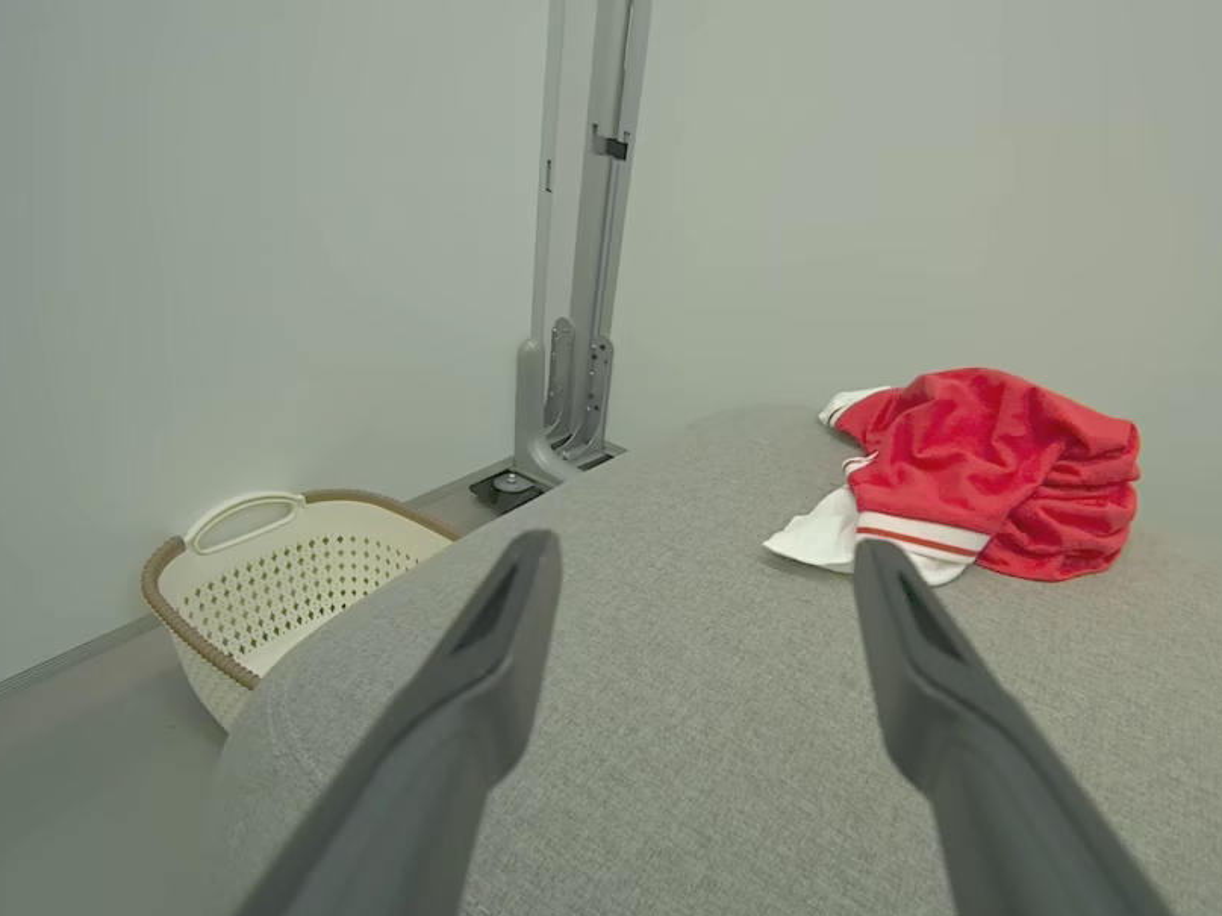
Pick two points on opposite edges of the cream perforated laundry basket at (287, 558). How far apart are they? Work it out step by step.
Actual size ~ 22.7 cm
Opposite edges: (177, 650), (368, 492)
Size in the image = sqrt((368 - 177)**2 + (650 - 492)**2) = 248 px
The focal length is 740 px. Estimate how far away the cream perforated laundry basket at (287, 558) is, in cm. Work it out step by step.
Distance from the camera = focal length * actual size / size in the image = 740 * 22.7 / 248 = 67.7 cm
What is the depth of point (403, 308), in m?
0.745
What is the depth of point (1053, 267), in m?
0.733
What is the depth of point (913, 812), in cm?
25.8
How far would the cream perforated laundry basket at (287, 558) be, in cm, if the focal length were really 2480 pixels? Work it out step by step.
Distance from the camera = focal length * actual size / size in the image = 2480 * 22.7 / 248 = 227.0 cm
